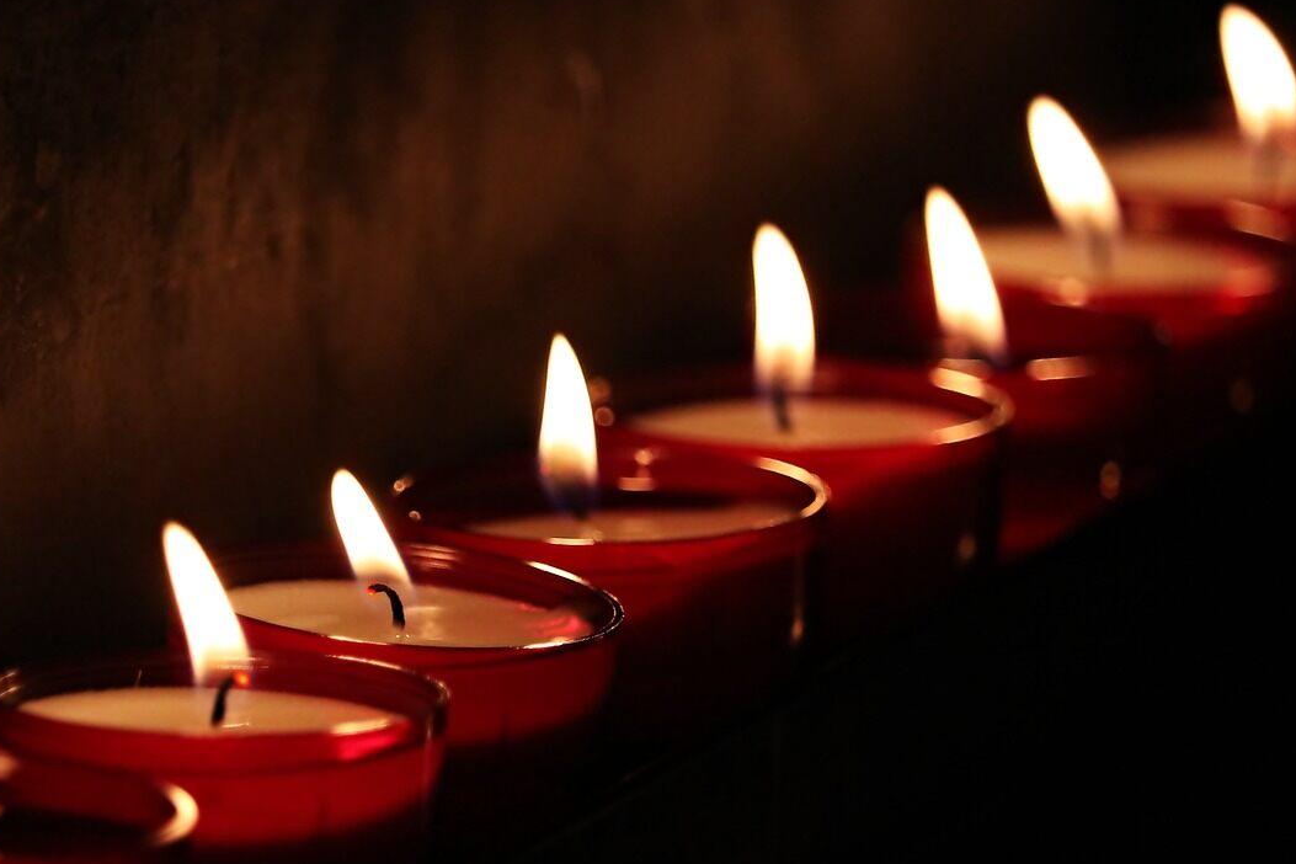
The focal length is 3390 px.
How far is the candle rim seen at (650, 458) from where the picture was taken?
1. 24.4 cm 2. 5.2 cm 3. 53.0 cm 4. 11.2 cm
3.
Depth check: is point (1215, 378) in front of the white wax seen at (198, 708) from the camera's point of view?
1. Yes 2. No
2.
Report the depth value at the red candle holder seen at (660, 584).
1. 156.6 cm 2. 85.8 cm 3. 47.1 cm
3.
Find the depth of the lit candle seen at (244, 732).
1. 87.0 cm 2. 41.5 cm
2.
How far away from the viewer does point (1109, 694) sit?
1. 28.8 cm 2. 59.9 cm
2.
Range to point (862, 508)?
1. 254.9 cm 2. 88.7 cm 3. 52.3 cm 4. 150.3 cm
3.
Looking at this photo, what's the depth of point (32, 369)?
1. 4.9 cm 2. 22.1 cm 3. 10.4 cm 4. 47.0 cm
4.
